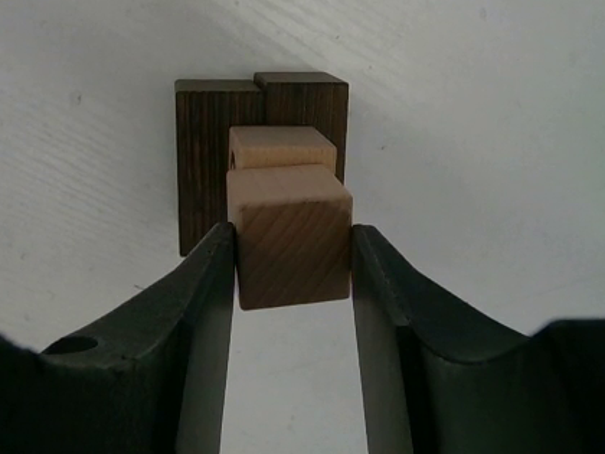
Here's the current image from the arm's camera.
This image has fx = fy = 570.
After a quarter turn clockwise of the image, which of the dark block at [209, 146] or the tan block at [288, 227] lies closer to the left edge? the tan block
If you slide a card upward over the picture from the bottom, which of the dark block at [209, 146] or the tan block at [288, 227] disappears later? the dark block
